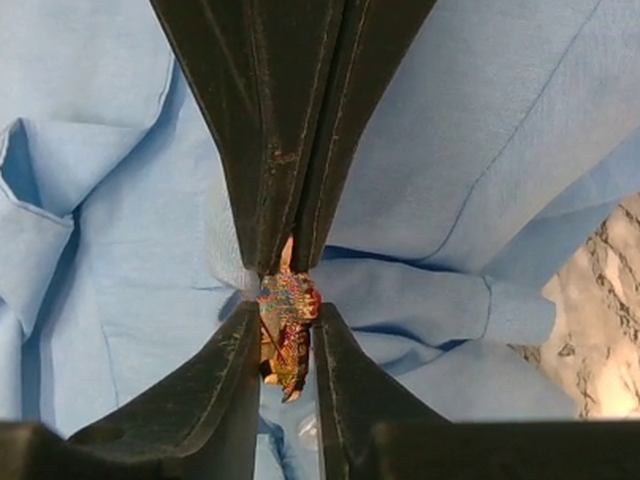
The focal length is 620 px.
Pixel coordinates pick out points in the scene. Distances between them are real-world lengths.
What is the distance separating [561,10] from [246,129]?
0.091 meters

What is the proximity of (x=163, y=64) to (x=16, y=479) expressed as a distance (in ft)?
0.990

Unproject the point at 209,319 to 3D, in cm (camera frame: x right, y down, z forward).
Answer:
(-5.0, 3.6, 28.1)

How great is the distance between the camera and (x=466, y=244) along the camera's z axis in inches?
7.24

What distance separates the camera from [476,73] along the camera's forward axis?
0.537 ft

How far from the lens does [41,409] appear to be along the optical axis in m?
0.301

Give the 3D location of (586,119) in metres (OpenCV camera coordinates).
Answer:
(0.072, -0.032, 0.168)

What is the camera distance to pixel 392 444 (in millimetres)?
34

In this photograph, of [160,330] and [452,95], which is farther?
[160,330]

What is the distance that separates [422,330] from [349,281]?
0.088ft

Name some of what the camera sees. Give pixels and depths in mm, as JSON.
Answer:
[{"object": "brooch", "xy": [289, 251], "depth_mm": 137}, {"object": "brighter red-orange ornament", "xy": [289, 330], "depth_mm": 136}]

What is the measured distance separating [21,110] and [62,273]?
0.104 meters

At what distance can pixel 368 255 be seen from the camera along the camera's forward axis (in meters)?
0.181

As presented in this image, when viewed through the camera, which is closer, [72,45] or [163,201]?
[163,201]

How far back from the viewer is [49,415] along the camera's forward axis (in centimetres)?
29.9

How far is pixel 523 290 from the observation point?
18.2 cm

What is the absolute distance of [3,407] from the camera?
281 millimetres

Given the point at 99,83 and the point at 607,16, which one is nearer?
the point at 607,16
